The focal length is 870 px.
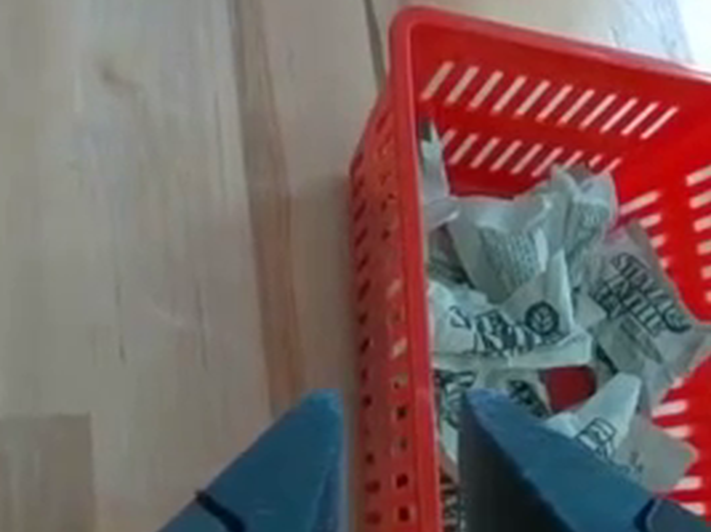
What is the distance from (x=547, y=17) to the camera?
0.972 ft

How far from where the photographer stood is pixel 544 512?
7.7 cm

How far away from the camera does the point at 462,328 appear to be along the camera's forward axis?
201mm

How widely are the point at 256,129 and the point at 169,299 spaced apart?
55 mm

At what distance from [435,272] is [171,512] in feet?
0.292

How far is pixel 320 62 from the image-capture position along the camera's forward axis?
0.832ft

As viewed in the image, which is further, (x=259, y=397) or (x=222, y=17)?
(x=222, y=17)

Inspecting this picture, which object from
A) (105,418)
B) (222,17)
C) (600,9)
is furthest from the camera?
(600,9)

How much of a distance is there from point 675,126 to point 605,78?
32 mm

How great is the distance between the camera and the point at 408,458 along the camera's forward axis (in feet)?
0.577

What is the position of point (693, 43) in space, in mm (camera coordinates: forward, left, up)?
(322, -124, 82)

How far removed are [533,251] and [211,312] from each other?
0.082 meters

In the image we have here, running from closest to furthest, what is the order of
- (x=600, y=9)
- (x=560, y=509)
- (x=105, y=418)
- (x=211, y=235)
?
(x=560, y=509) → (x=105, y=418) → (x=211, y=235) → (x=600, y=9)

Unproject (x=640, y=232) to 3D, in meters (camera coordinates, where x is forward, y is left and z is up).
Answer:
(0.253, -0.082, 0.010)

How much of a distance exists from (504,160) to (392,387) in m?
0.090

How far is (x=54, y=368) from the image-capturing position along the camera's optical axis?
19.7 cm

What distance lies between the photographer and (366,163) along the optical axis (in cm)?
22.1

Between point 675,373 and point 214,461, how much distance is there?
0.409 feet

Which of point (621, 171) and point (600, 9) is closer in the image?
point (621, 171)

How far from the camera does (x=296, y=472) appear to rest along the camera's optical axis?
0.265 ft

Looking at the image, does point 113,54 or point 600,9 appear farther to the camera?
point 600,9

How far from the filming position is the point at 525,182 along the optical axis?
261 millimetres

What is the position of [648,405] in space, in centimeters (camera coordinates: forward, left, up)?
(23.4, -7.9, -3.8)
